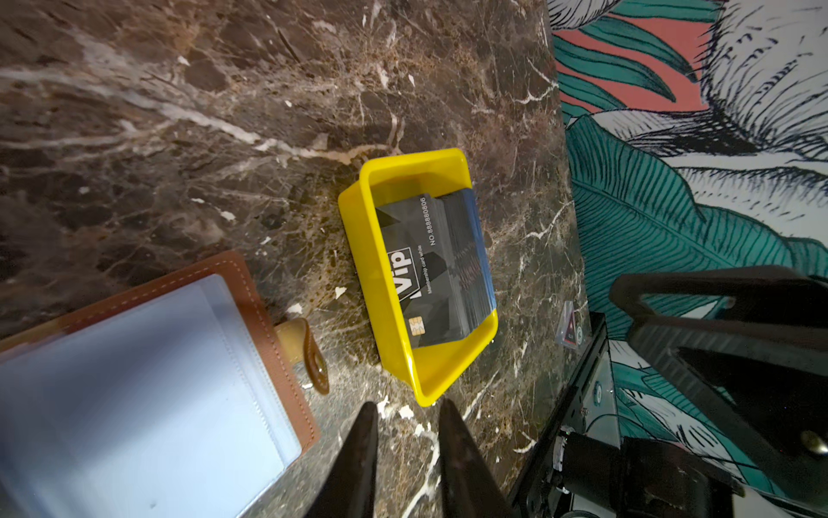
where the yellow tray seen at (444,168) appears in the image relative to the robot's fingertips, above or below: above
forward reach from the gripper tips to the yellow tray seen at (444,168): 14 centimetres
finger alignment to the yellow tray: 3 centimetres right, 5 centimetres up
